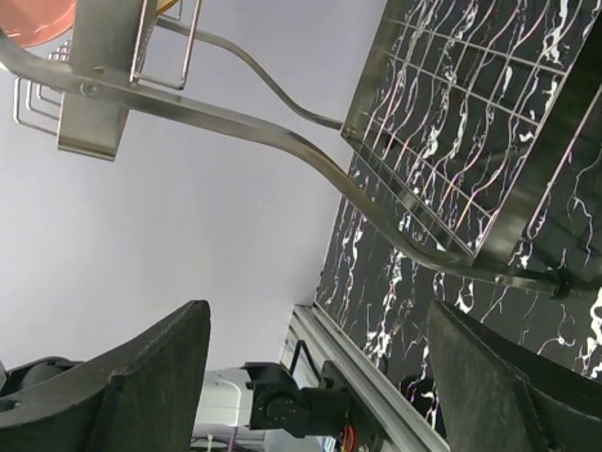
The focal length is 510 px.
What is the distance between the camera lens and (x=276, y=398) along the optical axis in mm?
621

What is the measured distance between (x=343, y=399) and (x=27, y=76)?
55.5 centimetres

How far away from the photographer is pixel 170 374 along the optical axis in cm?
10.9

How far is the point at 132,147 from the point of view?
830 mm

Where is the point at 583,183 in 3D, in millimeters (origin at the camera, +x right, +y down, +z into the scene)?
(225, -34, 391)

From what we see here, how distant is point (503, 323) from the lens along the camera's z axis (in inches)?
17.49

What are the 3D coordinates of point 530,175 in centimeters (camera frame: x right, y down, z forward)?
(16.5, -3.6, 35.7)

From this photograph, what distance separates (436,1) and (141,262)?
0.615m

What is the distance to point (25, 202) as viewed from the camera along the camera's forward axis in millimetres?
807

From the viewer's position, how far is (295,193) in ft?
3.032

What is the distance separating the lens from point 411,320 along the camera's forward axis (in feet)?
1.919

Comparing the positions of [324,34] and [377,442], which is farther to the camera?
[324,34]

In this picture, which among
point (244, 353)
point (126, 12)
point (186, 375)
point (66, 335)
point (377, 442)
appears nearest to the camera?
point (186, 375)

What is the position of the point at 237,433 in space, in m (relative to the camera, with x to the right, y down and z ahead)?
(-0.124, 0.408, 0.983)

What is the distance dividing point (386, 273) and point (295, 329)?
331 mm

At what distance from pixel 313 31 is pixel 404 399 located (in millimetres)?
620

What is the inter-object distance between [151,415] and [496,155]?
0.471 meters

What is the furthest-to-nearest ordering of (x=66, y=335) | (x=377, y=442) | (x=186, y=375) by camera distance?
(x=66, y=335), (x=377, y=442), (x=186, y=375)

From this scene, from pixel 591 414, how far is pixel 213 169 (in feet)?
2.759

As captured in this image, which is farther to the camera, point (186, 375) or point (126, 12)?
point (126, 12)

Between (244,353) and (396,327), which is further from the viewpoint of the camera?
(244,353)

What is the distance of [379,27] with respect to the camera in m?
0.750

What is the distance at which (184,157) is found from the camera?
2.811ft
